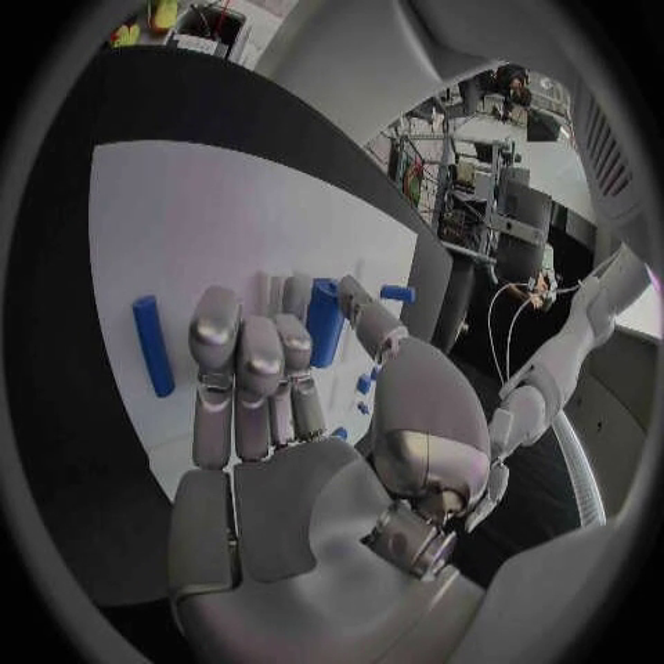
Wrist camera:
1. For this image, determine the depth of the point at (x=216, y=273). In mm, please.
107 mm
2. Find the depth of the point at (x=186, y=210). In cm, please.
8.1 cm
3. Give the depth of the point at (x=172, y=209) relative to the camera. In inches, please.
3.0 in
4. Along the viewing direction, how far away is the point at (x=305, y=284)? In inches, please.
6.3 in
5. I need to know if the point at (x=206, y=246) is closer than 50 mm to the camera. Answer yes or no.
no
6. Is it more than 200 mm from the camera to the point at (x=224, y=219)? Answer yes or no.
no
